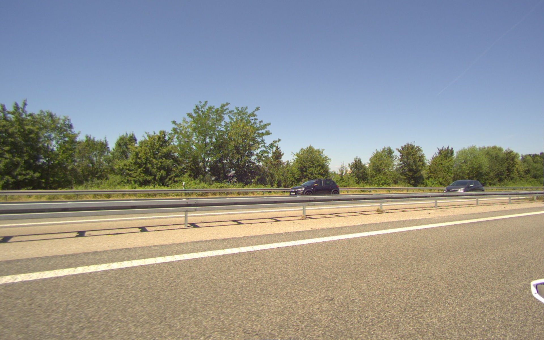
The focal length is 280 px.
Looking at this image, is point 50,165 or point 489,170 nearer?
point 50,165

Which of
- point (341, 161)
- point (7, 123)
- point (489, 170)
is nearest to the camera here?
point (7, 123)

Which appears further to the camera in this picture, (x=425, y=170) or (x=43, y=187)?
(x=425, y=170)

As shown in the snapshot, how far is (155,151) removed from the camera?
1164 inches

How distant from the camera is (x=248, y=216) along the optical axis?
9303 millimetres

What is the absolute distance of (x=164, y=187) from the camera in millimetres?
24126

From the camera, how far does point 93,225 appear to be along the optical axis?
24.3 ft

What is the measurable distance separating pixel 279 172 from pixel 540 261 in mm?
29455

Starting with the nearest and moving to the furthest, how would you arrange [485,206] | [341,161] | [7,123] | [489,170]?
[485,206] < [7,123] < [341,161] < [489,170]

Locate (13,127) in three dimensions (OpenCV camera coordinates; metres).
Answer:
(-20.75, -3.43, 22.21)

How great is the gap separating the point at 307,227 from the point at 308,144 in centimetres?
3060

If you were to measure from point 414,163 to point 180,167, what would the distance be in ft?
124

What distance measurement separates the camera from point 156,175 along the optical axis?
26982mm

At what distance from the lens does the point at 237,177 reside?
3216cm

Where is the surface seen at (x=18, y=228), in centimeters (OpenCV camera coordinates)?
(-636, 134, 694)

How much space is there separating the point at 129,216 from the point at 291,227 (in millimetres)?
5655

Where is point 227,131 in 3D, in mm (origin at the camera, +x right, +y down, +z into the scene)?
(-5156, -4398, 31057)

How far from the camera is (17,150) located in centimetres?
2260

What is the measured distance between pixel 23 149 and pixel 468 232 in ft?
99.6

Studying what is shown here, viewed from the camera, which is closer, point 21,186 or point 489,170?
point 21,186

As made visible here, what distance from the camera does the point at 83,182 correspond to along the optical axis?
24326 mm

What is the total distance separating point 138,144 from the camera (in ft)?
93.0

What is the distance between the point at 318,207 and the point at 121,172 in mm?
25382
